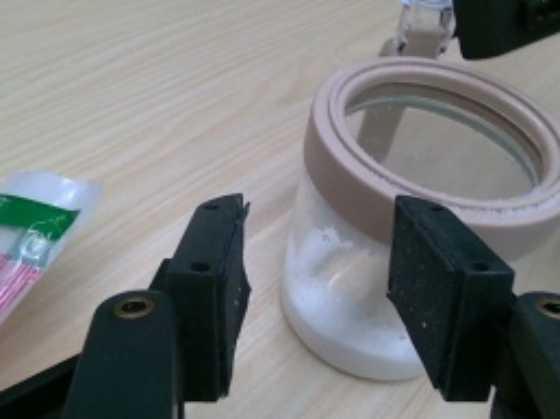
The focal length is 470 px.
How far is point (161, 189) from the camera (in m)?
0.237
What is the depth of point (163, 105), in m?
0.283
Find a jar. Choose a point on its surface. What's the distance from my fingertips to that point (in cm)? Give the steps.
Where the fingertips would meet: at (326, 266), depth ≈ 11.4 cm
Jar: at (463, 122), depth ≈ 16.5 cm
Ahead = object depth - fingertip depth = 16.5 - 11.4 = 5.1 cm
Right of the fingertips ≈ 5.2 cm
Down from the fingertips ≈ -4.7 cm
Total distance = √(ahead² + right² + down²) = √(5.1² + 5.2² + (-4.7)²) = 8.7 cm
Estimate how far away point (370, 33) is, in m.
0.377
